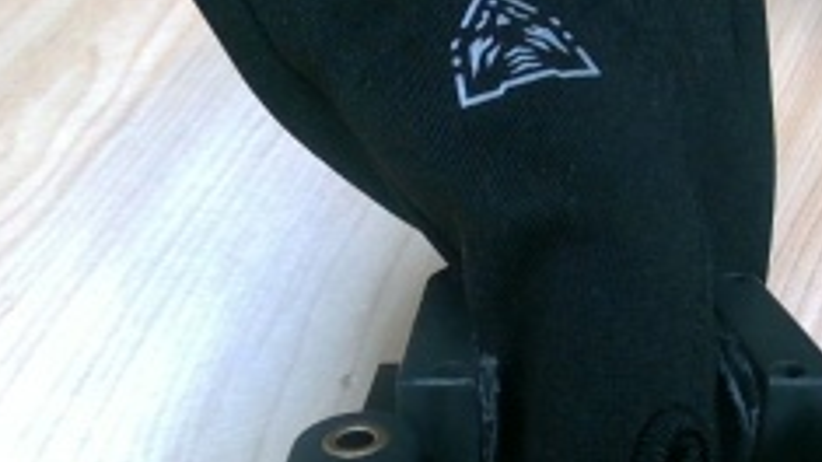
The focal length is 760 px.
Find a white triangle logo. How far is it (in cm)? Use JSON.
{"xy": [522, 47], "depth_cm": 9.6}
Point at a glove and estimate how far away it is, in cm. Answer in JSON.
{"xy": [561, 124], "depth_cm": 9.3}
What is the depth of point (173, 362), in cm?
20.0
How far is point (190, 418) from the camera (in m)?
0.196
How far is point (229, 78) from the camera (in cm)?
23.4
